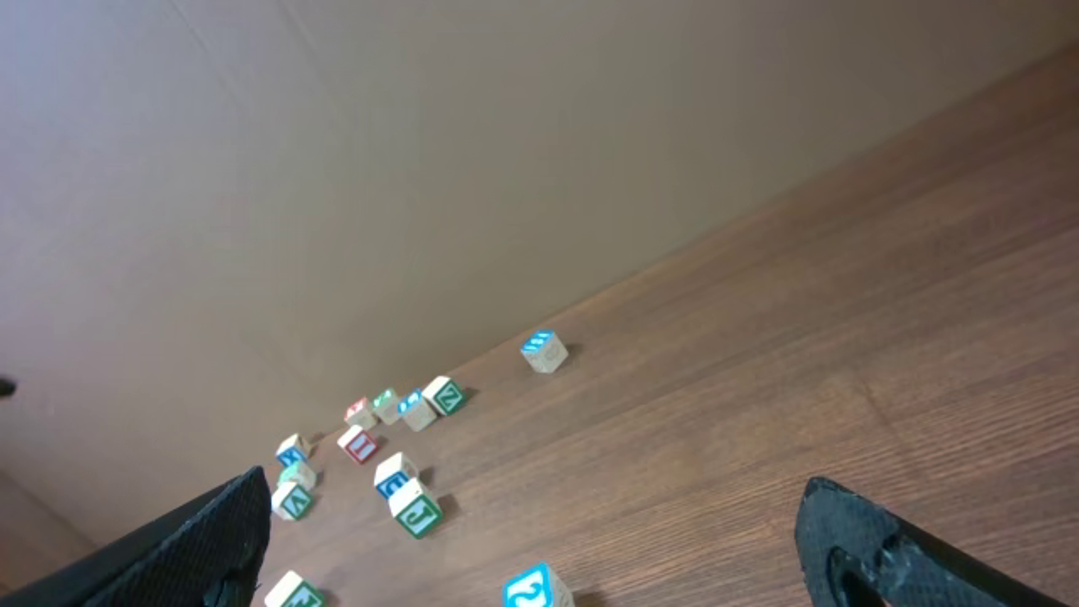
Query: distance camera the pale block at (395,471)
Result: 19.4 inches.
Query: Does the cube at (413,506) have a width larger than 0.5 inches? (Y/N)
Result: Y.
